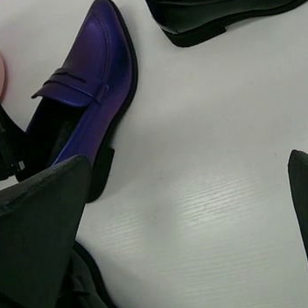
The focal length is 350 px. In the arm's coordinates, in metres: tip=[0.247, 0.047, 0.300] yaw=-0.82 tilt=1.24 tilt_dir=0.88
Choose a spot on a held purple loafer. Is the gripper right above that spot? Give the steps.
Held purple loafer: at (95, 80)
Going straight down, the gripper lands at: (283, 207)
Offset right in the picture ≈ -0.219 m
Offset up in the picture ≈ 0.166 m
Picture right, in the arm's axes = (cos(yaw), sin(yaw)) = (cos(-0.82), sin(-0.82)) = (0.682, -0.731)
Picture up, in the arm's axes = (-sin(yaw), cos(yaw)) = (0.731, 0.682)
Move = offset right × picture right + offset up × picture up = -0.219 × (0.682, -0.731) + 0.166 × (0.731, 0.682) = (-0.028, 0.273) m
Goal = tip + move = (0.247, 0.047) + (-0.028, 0.273) = (0.219, 0.320) m
Length of the move = √((-0.028)² + 0.273²) = 0.274 m
Lined up (within 0.02 m)? 0.274 ≥ 0.02, so no
